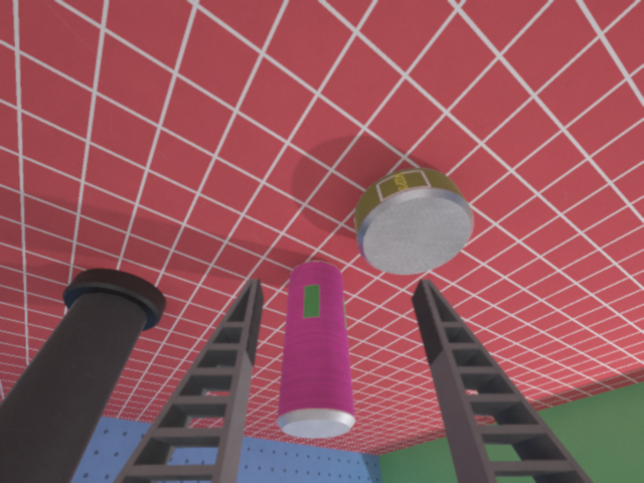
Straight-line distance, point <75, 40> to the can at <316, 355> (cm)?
The straight-line distance between point <75, 40> and the can at <316, 355> is 23.3 cm.

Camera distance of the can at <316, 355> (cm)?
The z-distance from the camera to the can at <316, 355> is 20.1 cm.

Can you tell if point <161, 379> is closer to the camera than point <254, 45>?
no

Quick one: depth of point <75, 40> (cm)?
From the viewpoint of this photo, point <75, 40> is 15.3 cm away.

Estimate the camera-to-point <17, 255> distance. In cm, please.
Seen from the camera, point <17, 255> lies at a depth of 26.2 cm.

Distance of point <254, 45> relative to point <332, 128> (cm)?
The estimated distance from point <254, 45> to point <332, 128> is 6.3 cm.

